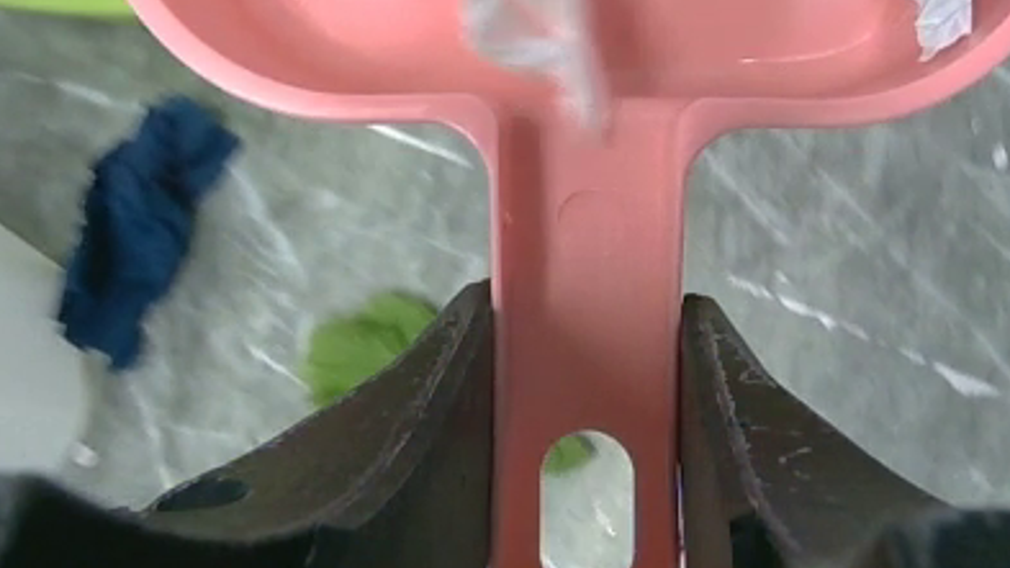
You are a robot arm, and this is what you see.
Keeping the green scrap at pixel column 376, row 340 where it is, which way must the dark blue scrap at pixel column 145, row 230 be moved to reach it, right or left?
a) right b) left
a) right

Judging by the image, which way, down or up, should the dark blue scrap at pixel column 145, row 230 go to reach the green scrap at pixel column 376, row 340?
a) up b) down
b) down

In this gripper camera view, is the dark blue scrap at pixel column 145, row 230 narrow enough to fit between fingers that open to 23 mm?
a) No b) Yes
a) No

